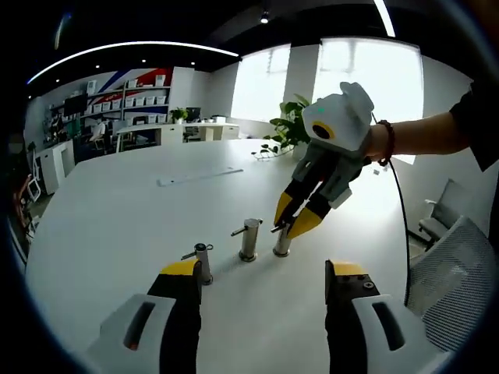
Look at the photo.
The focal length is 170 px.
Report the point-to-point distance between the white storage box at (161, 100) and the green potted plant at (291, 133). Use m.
4.854
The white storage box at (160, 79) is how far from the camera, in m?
3.415
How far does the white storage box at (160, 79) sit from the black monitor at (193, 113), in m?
2.059
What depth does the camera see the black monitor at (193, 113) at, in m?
3.311
